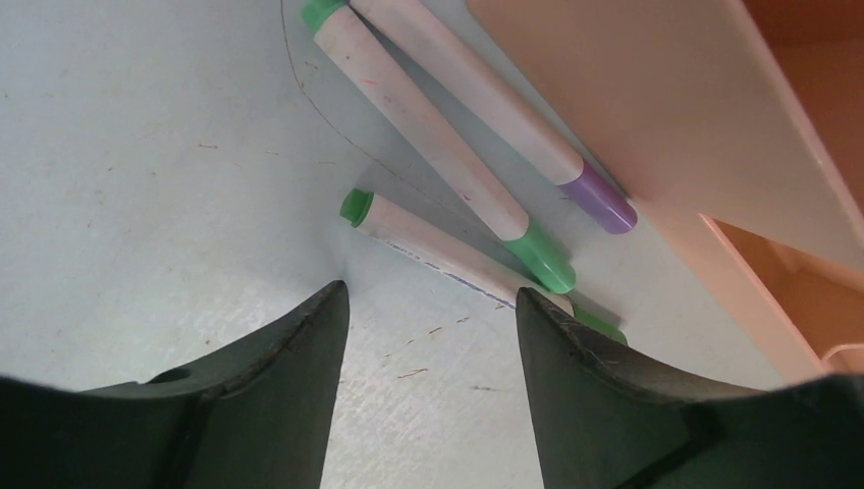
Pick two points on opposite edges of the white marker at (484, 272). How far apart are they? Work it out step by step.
Real size ~ 1.3 cm
Opposite edges: (474, 290), (492, 259)
Apparent size = sqrt((492 - 474)**2 + (290 - 259)**2) = 36 px
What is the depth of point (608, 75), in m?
0.097
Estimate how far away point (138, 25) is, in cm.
11.6
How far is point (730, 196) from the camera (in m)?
0.097
